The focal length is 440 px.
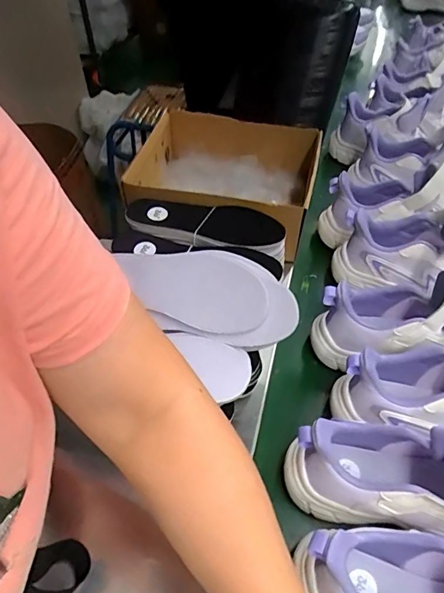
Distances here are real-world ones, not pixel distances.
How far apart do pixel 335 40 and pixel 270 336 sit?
483 mm

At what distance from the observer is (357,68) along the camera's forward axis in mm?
1126

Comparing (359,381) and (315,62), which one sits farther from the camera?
(315,62)

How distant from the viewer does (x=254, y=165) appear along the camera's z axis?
72.4 cm

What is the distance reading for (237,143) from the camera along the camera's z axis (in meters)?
0.728

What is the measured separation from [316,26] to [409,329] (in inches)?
17.79

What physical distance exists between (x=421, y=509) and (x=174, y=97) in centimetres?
139.6

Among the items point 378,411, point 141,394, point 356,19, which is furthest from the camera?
point 356,19

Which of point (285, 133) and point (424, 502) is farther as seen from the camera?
point (285, 133)

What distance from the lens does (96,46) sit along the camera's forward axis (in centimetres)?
226.3

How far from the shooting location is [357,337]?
504 mm

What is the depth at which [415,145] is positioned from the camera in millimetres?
705

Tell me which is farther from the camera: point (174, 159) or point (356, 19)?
point (174, 159)

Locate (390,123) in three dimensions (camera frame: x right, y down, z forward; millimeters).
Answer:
(284, -290, 735)

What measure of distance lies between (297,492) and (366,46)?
41.12 inches

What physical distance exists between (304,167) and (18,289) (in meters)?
0.583

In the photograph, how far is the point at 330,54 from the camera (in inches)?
25.53

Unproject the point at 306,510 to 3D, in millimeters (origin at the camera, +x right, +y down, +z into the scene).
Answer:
(85, 214, 438)

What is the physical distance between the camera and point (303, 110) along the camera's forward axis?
2.239 ft

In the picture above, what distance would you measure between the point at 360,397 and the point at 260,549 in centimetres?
24.6

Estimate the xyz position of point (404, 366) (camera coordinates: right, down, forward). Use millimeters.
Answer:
(206, 79, 494)

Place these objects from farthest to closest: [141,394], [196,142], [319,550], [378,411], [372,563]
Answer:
[196,142], [378,411], [372,563], [319,550], [141,394]

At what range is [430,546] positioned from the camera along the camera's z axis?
13.44 inches
